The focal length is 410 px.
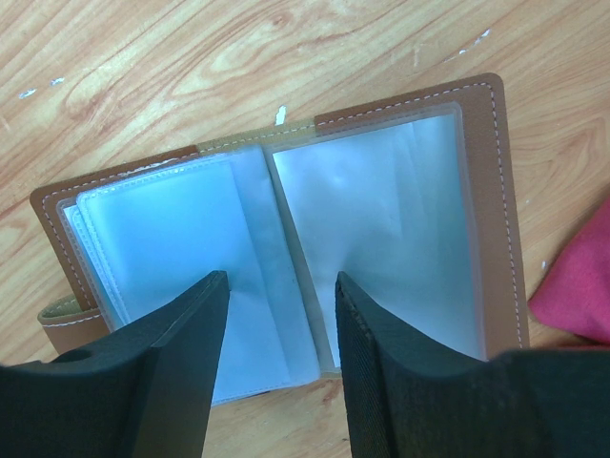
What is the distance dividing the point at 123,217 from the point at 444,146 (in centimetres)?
10.5

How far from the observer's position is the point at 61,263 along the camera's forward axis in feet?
0.44

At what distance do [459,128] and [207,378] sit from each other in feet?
0.35

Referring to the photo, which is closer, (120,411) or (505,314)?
(120,411)

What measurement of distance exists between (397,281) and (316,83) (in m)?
0.07

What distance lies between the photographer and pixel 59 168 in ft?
0.46

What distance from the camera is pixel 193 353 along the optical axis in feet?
0.34

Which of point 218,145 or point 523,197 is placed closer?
point 218,145

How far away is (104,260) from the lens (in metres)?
0.13

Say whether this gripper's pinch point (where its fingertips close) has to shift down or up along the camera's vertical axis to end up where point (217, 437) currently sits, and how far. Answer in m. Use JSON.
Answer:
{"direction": "down", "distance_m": 0.073}

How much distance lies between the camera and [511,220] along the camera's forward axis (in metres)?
0.14

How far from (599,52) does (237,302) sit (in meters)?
0.16

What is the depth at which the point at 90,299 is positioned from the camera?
5.48 inches

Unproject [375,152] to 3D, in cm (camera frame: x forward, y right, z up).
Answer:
(12.9, 2.2, 2.4)

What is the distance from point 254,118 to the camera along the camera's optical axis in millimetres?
142

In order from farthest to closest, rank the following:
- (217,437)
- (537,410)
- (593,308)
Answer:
(217,437) → (593,308) → (537,410)

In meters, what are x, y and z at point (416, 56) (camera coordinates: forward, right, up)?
(0.141, 0.038, 0.059)

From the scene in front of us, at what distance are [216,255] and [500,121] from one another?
3.96 inches

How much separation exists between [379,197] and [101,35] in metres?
0.10

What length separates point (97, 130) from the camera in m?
0.14

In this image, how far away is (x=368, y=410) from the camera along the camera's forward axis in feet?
0.27

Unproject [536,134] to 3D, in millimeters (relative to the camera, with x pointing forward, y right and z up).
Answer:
(153, 86, 35)

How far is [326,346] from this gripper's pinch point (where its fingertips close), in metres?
0.04

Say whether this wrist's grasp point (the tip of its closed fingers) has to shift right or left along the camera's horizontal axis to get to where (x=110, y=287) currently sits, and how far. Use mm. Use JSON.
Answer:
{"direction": "left", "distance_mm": 56}

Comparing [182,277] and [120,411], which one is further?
[182,277]

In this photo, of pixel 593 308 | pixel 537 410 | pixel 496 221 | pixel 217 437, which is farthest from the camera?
pixel 217 437

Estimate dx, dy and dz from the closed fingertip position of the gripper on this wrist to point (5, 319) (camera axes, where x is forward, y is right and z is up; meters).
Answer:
(0.005, -0.106, -0.016)
